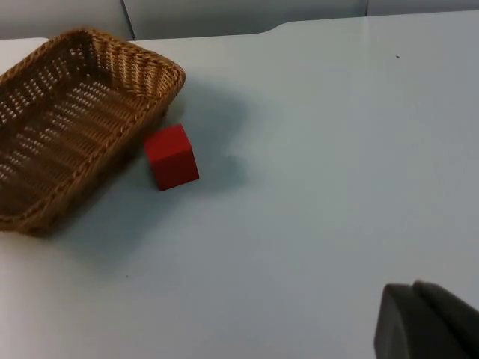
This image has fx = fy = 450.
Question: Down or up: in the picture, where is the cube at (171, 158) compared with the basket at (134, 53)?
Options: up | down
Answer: down

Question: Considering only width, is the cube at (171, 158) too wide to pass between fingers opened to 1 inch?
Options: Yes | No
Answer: Yes

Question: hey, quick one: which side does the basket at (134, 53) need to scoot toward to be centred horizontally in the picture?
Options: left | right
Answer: right

